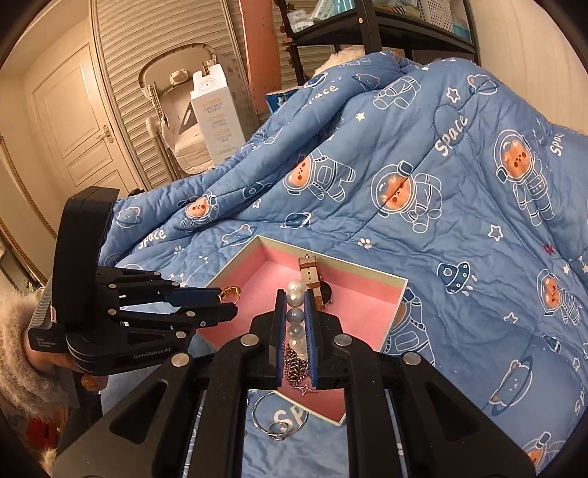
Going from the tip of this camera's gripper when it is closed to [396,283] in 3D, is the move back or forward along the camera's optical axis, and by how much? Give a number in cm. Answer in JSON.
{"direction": "forward", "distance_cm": 8.0}

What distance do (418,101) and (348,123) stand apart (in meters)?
0.10

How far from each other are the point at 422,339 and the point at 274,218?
0.963 feet

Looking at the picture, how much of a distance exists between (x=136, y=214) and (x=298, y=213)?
1.007 feet

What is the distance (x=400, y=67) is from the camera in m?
0.39

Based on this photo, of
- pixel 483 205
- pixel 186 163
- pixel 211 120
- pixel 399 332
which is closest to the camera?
pixel 399 332

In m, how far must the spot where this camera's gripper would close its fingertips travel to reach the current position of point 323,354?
0.06

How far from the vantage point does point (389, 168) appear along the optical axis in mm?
274

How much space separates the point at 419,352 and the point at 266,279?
0.21 metres

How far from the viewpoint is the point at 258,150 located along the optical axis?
35.8 cm

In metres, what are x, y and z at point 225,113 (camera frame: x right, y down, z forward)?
(-0.186, -0.336, 0.531)

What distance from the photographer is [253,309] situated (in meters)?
0.27

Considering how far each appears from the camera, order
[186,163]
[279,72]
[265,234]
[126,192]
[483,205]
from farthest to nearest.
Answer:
[126,192] > [186,163] > [279,72] > [265,234] > [483,205]

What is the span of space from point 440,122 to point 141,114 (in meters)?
1.54

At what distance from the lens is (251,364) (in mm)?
66

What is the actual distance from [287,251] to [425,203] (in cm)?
19.4

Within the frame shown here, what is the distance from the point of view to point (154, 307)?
0.892ft

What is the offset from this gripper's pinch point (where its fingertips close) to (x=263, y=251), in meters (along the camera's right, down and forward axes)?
(-0.044, -0.017, 0.188)

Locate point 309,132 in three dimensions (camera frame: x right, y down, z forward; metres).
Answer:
(0.027, -0.174, 0.347)

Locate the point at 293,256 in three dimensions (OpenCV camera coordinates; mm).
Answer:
(0, 24, 284)

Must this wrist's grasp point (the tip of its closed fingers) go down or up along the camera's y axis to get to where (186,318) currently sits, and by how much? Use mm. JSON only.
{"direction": "down", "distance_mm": 24}

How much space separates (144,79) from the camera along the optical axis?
0.86 m

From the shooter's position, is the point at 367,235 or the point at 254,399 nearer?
the point at 254,399

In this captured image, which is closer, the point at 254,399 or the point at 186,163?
the point at 254,399

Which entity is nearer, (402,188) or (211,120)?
(402,188)

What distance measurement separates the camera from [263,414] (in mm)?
167

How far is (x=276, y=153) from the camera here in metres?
0.35
